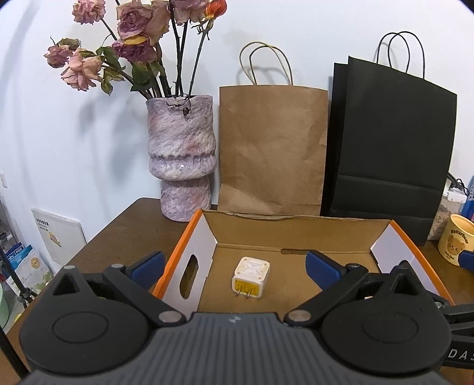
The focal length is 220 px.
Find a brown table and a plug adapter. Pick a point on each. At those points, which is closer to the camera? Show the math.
Brown table: pixel (124, 224), depth ≈ 42.8 cm
Plug adapter: pixel (251, 277), depth ≈ 26.7 cm
Depths: 26.7 < 42.8
Answer: plug adapter
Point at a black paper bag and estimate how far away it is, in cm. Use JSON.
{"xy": [388, 147], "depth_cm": 31.0}
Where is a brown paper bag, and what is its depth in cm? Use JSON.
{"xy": [272, 147], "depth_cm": 40.0}
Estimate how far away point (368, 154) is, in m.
0.324
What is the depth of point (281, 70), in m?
0.394
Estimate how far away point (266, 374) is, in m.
0.038
